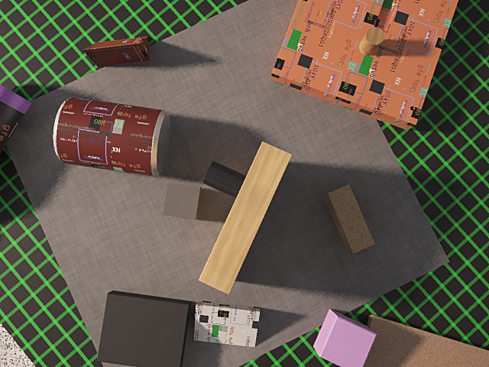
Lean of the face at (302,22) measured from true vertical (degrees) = 90
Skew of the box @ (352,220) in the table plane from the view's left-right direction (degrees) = 68
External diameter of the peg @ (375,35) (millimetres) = 20
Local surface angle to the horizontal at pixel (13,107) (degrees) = 64
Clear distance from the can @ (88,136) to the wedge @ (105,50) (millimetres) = 50
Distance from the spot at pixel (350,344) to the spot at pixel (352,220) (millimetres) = 131
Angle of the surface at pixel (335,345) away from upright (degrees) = 90
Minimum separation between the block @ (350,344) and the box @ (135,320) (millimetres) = 145
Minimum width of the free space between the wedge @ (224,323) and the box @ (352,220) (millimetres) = 120
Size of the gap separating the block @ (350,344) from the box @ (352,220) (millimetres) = 68
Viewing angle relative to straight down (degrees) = 5
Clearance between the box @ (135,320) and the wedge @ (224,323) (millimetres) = 8
